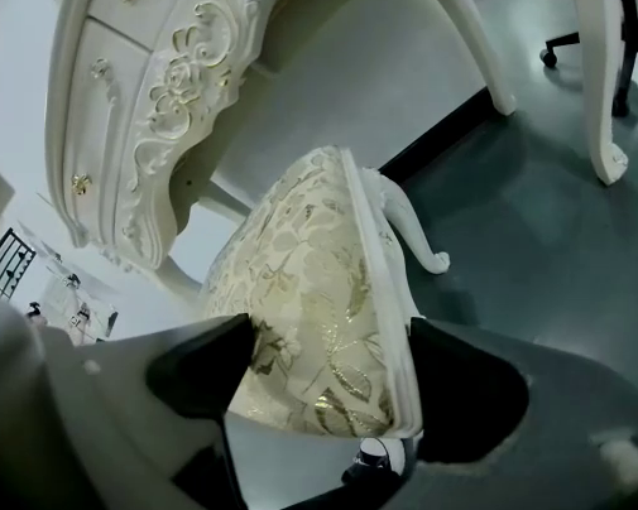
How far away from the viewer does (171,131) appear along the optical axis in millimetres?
141

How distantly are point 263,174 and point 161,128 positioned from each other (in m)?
0.53

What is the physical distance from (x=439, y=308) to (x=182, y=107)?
58.4cm

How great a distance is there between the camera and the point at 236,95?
137 millimetres

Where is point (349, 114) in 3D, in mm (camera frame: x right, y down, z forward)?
(88, -414, 471)

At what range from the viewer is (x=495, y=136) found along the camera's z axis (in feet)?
1.26

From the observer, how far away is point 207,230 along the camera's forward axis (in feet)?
2.71

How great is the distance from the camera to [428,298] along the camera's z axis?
45.3 centimetres

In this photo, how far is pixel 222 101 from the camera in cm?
13.2

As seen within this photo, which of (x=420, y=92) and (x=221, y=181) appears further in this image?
(x=221, y=181)

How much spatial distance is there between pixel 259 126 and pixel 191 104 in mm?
458

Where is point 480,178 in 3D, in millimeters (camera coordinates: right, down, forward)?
(459, -205, 413)

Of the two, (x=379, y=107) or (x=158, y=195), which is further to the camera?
(x=379, y=107)

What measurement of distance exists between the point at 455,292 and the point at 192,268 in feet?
4.29

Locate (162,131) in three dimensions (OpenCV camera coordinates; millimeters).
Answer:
(-162, -119, 139)

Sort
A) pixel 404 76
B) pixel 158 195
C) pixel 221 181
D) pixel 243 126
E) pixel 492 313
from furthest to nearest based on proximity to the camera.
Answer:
pixel 221 181 > pixel 243 126 > pixel 404 76 > pixel 492 313 > pixel 158 195

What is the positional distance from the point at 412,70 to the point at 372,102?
15.4cm

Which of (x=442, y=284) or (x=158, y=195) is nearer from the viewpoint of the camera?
(x=158, y=195)

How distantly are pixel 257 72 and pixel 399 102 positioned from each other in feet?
1.33

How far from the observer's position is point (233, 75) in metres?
0.11

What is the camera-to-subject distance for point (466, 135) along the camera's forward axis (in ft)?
1.53

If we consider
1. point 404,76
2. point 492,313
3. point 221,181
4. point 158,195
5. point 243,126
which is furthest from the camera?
point 221,181

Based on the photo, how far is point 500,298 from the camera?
1.037 feet
